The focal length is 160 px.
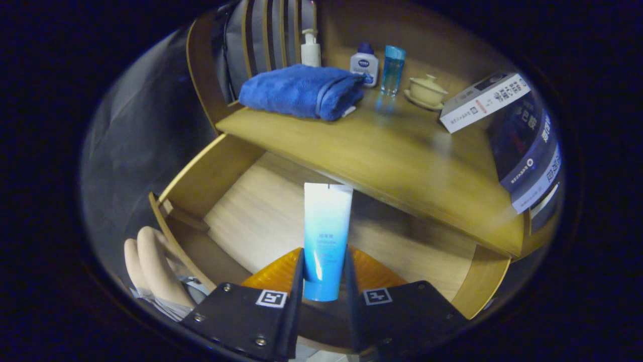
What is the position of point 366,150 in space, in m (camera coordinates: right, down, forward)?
(0.043, -0.044, 0.162)

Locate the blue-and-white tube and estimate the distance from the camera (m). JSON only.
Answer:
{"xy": [326, 237], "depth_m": 0.127}

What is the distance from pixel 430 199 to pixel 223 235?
0.943 feet

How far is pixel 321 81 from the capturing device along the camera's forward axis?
15.6 cm

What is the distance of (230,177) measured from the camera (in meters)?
0.266

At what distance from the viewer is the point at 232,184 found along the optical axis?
278mm

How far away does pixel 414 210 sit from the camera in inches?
4.99

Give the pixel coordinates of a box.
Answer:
[485,100]

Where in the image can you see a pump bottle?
[310,48]

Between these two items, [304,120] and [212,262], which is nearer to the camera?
[212,262]

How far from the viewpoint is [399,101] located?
24.5cm

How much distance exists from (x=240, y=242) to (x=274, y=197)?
3.96 inches

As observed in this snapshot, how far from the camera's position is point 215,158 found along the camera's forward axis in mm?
217

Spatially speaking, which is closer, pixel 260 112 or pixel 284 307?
pixel 284 307

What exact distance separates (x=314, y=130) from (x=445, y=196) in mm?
165

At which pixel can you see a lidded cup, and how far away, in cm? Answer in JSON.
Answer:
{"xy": [427, 90], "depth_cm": 19.7}

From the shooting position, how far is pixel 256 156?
300mm

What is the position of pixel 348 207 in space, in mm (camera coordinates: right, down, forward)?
(18, 18, 127)

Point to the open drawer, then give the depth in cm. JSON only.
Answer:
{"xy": [211, 176], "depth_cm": 22.5}

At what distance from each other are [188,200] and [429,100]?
0.460m

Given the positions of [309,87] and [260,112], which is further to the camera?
[260,112]

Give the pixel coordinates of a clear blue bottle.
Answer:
(393, 69)

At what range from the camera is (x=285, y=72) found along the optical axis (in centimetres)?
18.1
